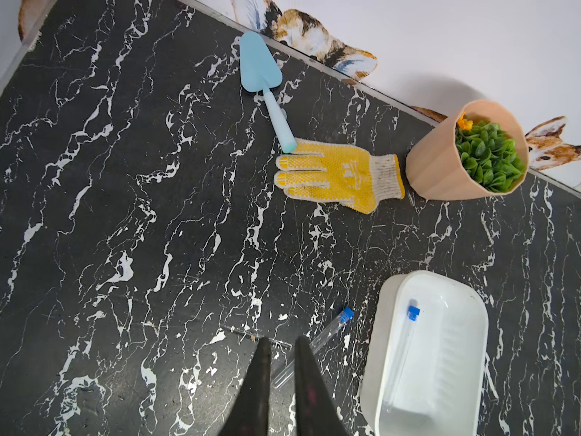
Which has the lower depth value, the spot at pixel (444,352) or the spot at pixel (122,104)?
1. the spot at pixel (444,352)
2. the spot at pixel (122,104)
2.
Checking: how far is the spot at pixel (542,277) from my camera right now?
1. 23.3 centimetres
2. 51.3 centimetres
2.
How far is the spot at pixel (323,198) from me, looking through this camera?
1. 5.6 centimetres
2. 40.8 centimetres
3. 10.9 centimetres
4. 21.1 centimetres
2.
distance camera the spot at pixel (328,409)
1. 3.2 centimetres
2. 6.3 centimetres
2.
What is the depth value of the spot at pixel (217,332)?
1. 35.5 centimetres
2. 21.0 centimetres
1.
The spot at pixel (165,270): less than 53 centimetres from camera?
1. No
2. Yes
2.
